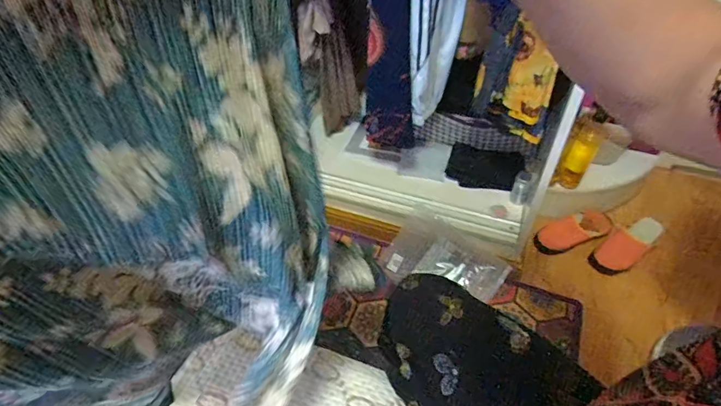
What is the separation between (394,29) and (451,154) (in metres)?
0.503

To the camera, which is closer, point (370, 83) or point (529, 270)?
point (370, 83)

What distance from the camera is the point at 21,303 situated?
0.202m

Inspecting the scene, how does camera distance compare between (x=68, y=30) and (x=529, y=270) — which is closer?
(x=68, y=30)

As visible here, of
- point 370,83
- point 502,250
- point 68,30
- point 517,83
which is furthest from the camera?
point 502,250

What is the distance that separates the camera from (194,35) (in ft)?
0.714

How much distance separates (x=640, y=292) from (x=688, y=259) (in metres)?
0.164

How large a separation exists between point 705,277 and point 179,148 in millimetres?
1313

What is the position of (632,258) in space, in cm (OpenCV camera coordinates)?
(75.1, 15.3, 116.3)

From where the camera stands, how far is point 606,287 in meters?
1.130

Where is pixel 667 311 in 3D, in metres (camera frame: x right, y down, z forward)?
(0.776, 0.273, 1.063)

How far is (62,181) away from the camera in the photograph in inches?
7.25

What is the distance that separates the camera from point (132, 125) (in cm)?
20.4

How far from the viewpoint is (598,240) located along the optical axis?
3.919 feet

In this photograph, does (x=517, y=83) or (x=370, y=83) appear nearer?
(x=517, y=83)

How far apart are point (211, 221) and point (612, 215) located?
1302mm

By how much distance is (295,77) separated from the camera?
0.281 meters

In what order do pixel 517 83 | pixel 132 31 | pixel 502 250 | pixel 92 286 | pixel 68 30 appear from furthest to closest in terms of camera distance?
pixel 502 250
pixel 517 83
pixel 92 286
pixel 132 31
pixel 68 30

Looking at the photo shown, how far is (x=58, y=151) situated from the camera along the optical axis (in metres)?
0.180

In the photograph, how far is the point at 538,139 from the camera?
88.9cm

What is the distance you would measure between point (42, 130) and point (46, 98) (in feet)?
0.043

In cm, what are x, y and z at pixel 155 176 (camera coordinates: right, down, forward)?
(-10.7, -1.4, 21.9)

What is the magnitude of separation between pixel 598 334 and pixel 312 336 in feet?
3.100
